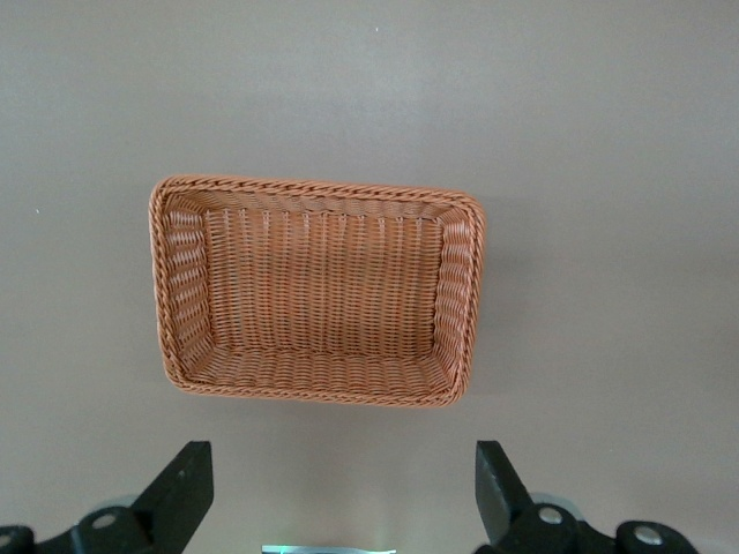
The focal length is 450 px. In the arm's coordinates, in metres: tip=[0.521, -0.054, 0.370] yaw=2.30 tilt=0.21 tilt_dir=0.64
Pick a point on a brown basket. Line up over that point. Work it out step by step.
Brown basket: pixel (312, 187)
Where the gripper would land: (369, 244)
Offset right in the image ≈ -0.055 m
Offset up in the image ≈ 0.069 m
Image right, in the arm's axes = (cos(yaw), sin(yaw)) = (cos(2.30), sin(2.30)) = (-0.666, 0.746)
Image up, in the arm's axes = (-sin(yaw), cos(yaw)) = (-0.746, -0.666)
Move = offset right * image right + offset up * image up = -0.055 * (-0.666, 0.746) + 0.069 * (-0.746, -0.666) = (-0.015, -0.087) m
Goal = tip + move = (0.521, -0.054) + (-0.015, -0.087) = (0.506, -0.141) m
Distance to move = sqrt((-0.015)^2 + (-0.087)^2) = 0.088 m
Lined up before the move (within 0.02 m)? 0.088 >= 0.02, so no
